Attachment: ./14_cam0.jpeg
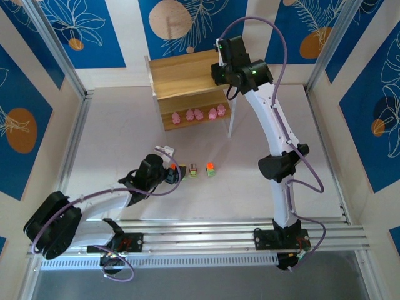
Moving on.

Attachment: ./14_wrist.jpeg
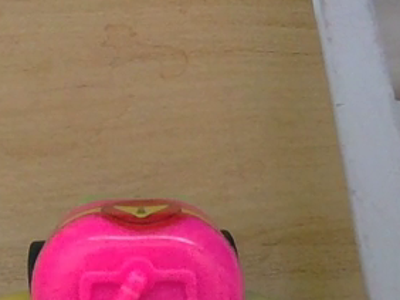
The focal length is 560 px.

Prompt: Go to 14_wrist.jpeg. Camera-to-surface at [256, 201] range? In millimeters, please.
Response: 124

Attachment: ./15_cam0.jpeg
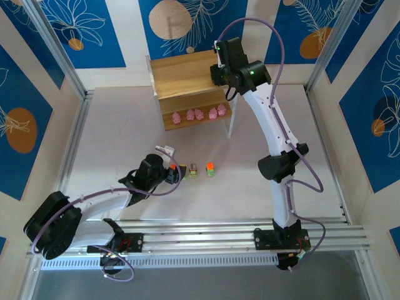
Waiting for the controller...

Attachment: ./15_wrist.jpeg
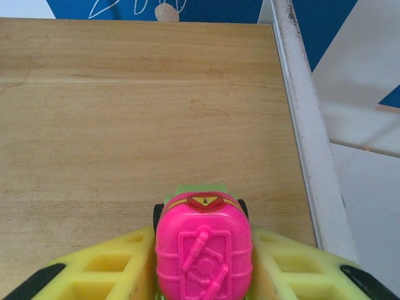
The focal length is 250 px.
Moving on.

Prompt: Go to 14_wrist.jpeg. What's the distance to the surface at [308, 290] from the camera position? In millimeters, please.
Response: 117

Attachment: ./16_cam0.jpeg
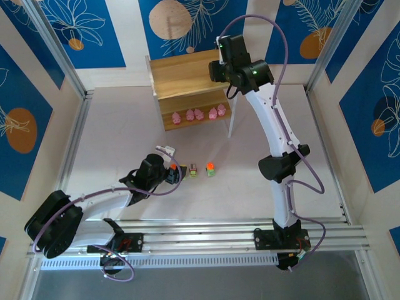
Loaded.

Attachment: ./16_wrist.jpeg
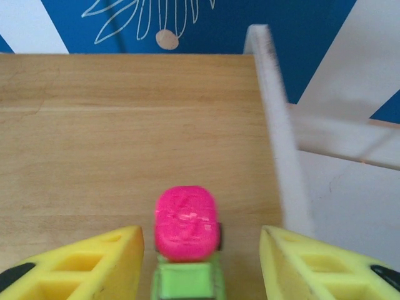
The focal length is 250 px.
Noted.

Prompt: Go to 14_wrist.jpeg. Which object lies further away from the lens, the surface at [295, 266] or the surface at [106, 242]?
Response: surface at [295, 266]

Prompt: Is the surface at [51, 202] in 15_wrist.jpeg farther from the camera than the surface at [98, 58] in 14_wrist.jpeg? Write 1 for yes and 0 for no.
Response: 0

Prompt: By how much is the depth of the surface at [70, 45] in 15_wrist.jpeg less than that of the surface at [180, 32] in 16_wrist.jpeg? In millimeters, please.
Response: 202

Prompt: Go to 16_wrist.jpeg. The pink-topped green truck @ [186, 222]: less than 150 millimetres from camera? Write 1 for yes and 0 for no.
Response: 1

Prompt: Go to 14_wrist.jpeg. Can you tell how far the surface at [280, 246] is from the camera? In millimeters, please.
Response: 121

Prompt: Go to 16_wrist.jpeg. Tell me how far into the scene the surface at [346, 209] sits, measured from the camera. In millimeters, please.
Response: 471

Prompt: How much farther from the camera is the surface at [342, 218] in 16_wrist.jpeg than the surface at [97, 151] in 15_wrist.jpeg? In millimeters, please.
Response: 342

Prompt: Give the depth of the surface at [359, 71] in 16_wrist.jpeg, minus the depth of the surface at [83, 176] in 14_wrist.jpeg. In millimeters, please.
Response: 223

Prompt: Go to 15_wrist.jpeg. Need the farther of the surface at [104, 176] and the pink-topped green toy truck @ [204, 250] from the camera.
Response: surface at [104, 176]

